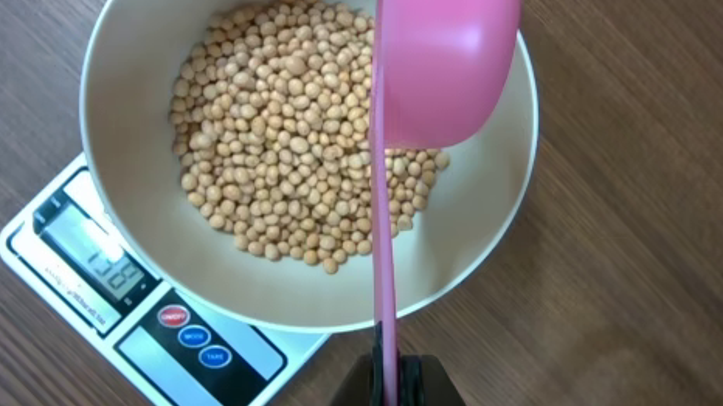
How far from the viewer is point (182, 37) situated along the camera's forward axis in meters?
0.223

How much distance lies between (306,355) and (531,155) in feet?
0.485

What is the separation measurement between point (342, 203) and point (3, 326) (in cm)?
18.4

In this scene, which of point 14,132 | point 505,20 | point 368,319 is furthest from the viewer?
point 14,132

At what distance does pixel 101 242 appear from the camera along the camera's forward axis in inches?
10.05

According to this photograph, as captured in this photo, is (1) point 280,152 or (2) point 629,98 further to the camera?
(2) point 629,98

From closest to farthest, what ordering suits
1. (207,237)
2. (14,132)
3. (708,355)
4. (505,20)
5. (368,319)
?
(505,20) → (368,319) → (207,237) → (14,132) → (708,355)

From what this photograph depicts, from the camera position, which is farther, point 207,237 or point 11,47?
point 11,47

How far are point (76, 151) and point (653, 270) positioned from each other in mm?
339

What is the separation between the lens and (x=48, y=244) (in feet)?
0.837

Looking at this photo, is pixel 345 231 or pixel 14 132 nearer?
pixel 345 231

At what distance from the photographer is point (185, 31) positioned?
22.3 centimetres

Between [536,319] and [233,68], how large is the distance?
0.213 metres

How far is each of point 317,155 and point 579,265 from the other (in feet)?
0.578

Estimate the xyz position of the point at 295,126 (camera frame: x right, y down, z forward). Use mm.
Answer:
(-29, -34, 224)

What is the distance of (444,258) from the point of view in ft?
0.674

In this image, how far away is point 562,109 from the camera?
0.995ft

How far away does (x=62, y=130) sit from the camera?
277 mm

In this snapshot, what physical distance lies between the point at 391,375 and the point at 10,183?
0.883 ft

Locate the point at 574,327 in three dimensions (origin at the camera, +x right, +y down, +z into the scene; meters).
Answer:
(0.127, 0.074, 0.290)

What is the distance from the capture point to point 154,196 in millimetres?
206

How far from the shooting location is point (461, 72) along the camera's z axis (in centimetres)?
10.5

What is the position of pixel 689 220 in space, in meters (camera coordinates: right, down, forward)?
(0.209, 0.011, 0.303)
